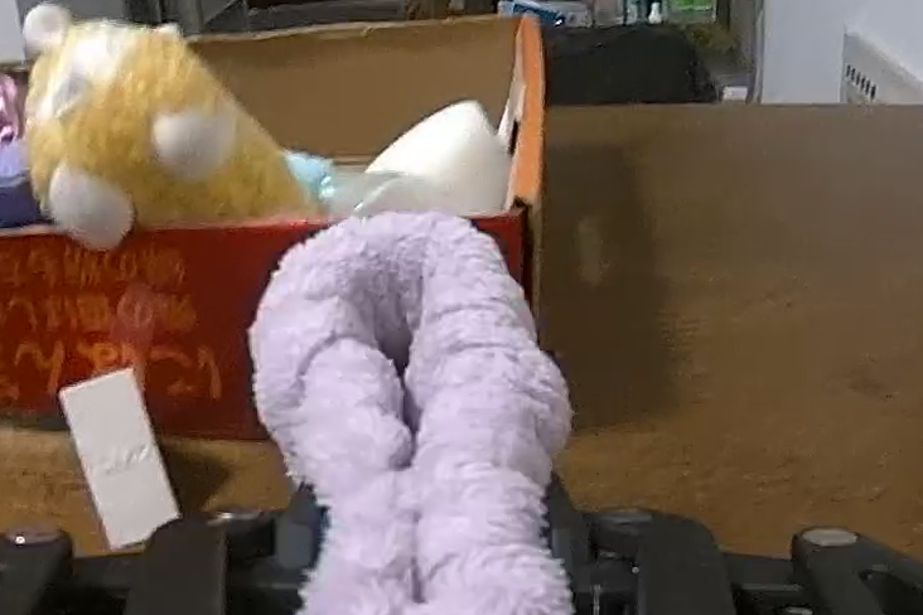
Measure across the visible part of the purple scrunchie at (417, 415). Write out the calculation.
Real span ≈ 3.4 cm
Opposite edges: (292, 481), (557, 463)
Span in pixels = √((557 − 292)² + (481 − 463)²) = 266 px
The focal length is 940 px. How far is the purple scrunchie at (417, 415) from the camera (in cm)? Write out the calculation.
Depth = focal length × real span ÷ span in pixels = 940 × 3.4 ÷ 266 = 12.0 cm
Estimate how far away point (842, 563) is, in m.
0.083
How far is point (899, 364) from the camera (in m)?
0.273
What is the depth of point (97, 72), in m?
0.216
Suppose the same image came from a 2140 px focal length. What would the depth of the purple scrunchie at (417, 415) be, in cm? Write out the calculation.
Depth = focal length × real span ÷ span in pixels = 2140 × 3.4 ÷ 266 = 27.4 cm
